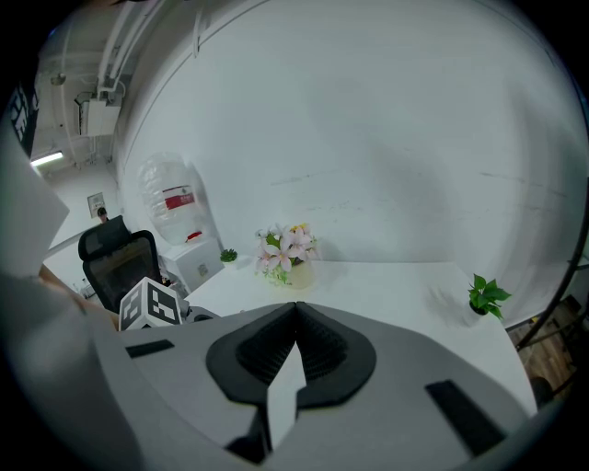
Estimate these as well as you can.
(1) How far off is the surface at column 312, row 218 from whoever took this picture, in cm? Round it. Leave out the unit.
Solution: 51
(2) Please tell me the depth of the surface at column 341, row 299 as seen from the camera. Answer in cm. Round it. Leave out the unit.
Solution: 33
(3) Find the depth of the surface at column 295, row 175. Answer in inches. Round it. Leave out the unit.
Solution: 19
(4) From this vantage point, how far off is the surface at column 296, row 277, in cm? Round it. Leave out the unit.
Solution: 37
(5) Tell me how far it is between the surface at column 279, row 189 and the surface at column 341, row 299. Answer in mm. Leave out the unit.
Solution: 433
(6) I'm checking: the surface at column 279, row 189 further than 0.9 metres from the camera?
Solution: no
